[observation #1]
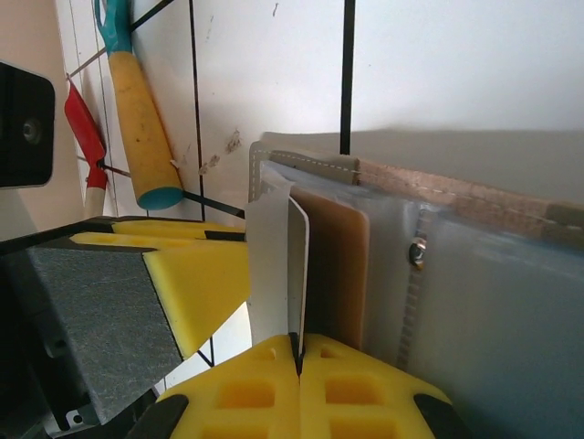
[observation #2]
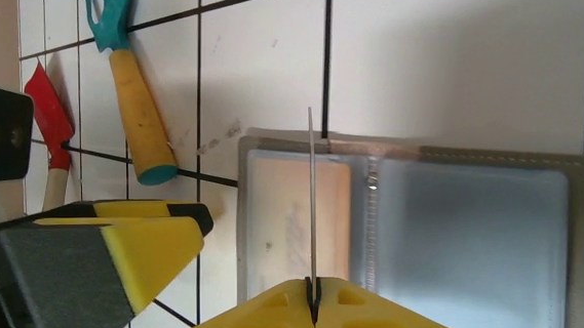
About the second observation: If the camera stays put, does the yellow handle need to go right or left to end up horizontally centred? right
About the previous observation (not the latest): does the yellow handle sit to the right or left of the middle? left
